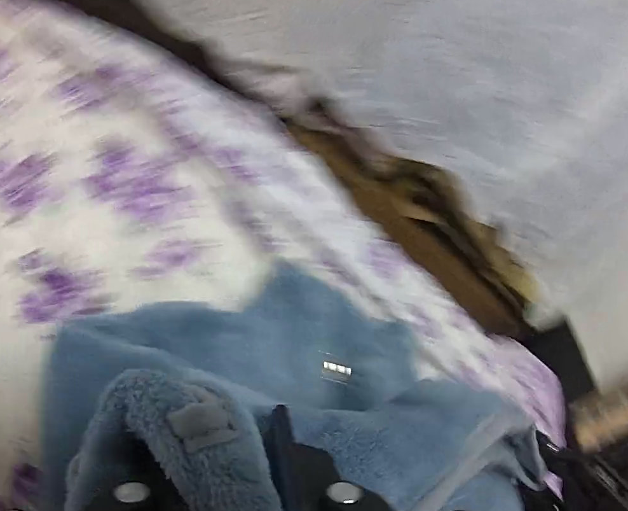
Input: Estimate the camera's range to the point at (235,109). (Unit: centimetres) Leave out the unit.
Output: 36.5
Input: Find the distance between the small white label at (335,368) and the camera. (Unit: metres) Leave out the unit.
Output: 0.226
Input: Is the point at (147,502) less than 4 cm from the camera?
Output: nope
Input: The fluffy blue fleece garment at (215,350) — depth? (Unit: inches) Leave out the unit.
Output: 6.6
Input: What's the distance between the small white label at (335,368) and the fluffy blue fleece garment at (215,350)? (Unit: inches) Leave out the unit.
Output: 3.4
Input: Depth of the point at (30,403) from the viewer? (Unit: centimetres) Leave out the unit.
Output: 11.8
